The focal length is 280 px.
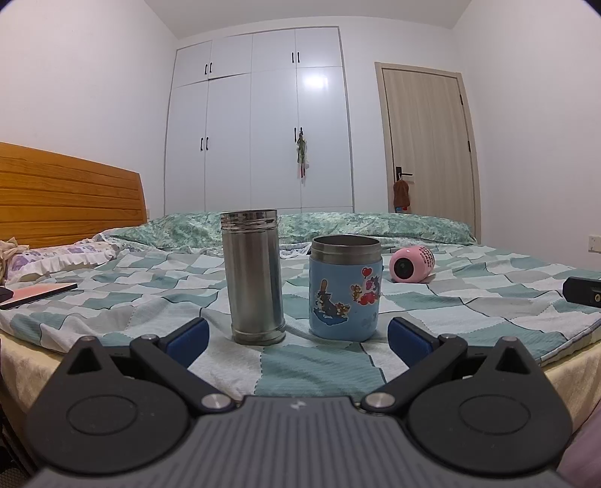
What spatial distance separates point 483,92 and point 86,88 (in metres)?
3.189

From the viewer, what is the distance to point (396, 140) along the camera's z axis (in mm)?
2238

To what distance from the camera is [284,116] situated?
2290 mm

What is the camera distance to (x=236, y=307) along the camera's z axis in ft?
0.958

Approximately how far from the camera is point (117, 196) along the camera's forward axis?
1.636 meters

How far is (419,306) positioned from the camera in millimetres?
389

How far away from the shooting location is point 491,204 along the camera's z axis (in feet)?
6.787

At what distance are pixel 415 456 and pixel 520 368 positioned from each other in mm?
56

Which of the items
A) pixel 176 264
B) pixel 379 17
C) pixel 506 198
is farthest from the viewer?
pixel 379 17

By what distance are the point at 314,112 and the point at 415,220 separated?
1586mm

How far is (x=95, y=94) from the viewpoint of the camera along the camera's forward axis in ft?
4.313

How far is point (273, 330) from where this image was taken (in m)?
0.301

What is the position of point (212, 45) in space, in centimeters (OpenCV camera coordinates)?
(-93.2, -215.4, 226.0)

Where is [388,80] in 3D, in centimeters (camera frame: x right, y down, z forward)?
(81.6, -158.3, 218.3)

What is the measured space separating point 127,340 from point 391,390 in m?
0.311

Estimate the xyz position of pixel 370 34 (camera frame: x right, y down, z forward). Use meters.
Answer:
(0.698, -2.171, 2.140)

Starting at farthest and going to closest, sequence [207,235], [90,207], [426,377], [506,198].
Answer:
1. [506,198]
2. [90,207]
3. [207,235]
4. [426,377]

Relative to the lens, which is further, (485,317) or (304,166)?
(304,166)

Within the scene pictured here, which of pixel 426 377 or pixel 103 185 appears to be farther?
pixel 103 185

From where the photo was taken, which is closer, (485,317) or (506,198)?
(485,317)

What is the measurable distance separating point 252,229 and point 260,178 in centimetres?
218.9

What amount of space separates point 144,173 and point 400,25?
115.85 inches

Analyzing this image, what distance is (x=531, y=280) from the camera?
439 mm
